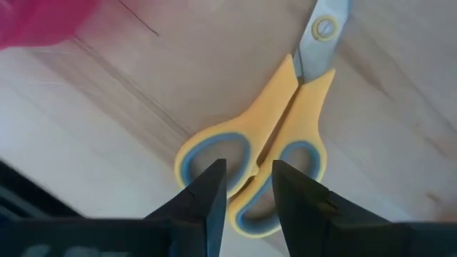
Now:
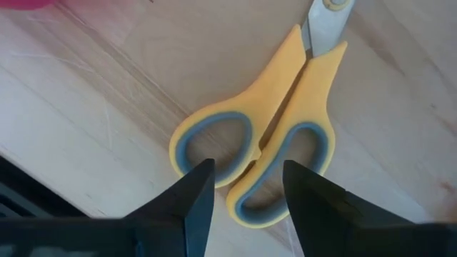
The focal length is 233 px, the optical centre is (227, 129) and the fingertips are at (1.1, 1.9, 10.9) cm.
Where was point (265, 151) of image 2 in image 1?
[262, 168]
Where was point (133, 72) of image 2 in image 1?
[139, 96]
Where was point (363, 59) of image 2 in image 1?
[351, 83]
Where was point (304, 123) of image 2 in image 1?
[298, 142]
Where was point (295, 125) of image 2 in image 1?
[290, 143]
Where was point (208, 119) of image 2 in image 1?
[210, 139]
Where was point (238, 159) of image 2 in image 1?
[237, 175]
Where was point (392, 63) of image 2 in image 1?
[378, 86]
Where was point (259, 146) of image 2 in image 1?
[257, 164]
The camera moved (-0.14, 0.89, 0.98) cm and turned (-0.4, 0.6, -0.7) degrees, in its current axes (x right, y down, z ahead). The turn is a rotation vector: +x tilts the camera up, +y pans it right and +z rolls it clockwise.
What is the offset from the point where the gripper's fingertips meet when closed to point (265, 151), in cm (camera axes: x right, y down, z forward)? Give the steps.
In image 1: (262, 168)
Lens distortion: small
With the camera's turn undone = (262, 168) rotated by (0.4, -0.6, 0.7) degrees = (259, 167)
Parallax in y = 167 − 151 = 16 px
Pixels from centre = 167 − 129 = 38 px
Depth = (focal length × move down − pixels from centre × move ahead) ÷ parallax = (233 × 0.89 − 38 × 0.98) ÷ 16 = (207.37 − 37.24) ÷ 16 = 170.13 ÷ 16 = 10.6 cm
Right of the camera = (x − centre x) × depth ÷ focal length = (265 − 227) × 10.6 ÷ 233 = 1.7 cm
Down from the camera = (y − centre y) × depth ÷ focal length = (151 − 129) × 10.6 ÷ 233 = 1.0 cm
Offset = (right, down, depth) − fingertips = (1.7, 1.0, 10.6) − (1.1, 1.9, 10.9) = (0.6, -0.9, -0.3) cm
Between the fingers? yes
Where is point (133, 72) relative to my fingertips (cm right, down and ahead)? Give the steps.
In image 1: (139, 96)
Lens distortion: small
With the camera's turn undone = (139, 96) rotated by (0.4, -0.6, 0.7) degrees = (137, 93)
Parallax in y = 93 − 72 = 21 px
Pixels from centre = 93 − 129 = -36 px
Depth = (focal length × move down − pixels from centre × move ahead) ÷ parallax = (233 × 0.89 − (-36) × 0.98) ÷ 21 = (207.37 − (-35.28)) ÷ 21 = 242.65 ÷ 21 = 11.6 cm
Right of the camera = (x − centre x) × depth ÷ focal length = (133 − 227) × 11.6 ÷ 233 = -4.7 cm
Down from the camera = (y − centre y) × depth ÷ focal length = (72 − 129) × 11.6 ÷ 233 = -2.8 cm
Offset = (right, down, depth) − fingertips = (-4.7, -2.8, 11.6) − (1.1, 1.9, 10.9) = (-5.8, -4.7, 0.7) cm
Between the fingers? no
